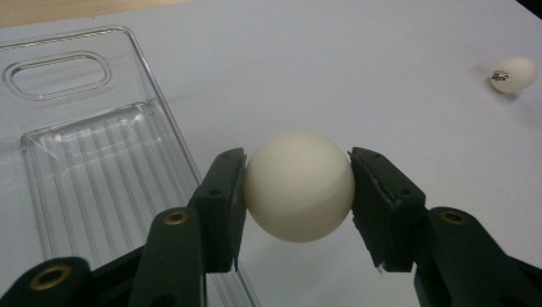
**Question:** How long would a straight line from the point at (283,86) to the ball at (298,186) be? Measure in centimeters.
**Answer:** 20.3

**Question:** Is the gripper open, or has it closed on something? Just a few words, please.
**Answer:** Closed on a ball

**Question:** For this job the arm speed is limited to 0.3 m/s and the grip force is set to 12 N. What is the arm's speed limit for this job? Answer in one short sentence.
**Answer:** The arm's speed limit is 0.3 m/s.

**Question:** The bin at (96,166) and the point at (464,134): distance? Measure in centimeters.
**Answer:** 34.3

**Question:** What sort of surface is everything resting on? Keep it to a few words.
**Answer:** A plain, pale, flat surface

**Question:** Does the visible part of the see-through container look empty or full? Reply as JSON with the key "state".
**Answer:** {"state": "empty"}

